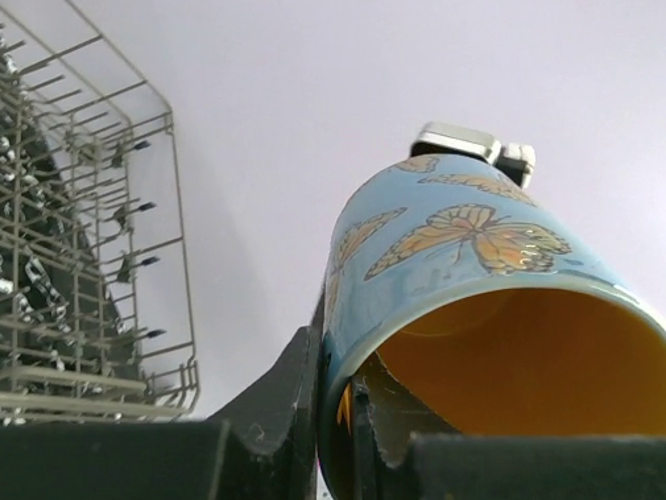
Tell me the distance between the spot at <367, 282> and the spot at <433, 214>. Answer in centimeters. Digits only. Answer: 2.7
Say whether the spot at <615, 296> is located less than 20 cm from the camera that shot this. (yes/no) Answer: Yes.
From this vantage point, how far off is the spot at <587, 151>? Answer in centimeters. Digits only. Answer: 69.8
camera distance: the spot at <654, 381> less than the spot at <145, 263>? (yes/no) Answer: Yes.
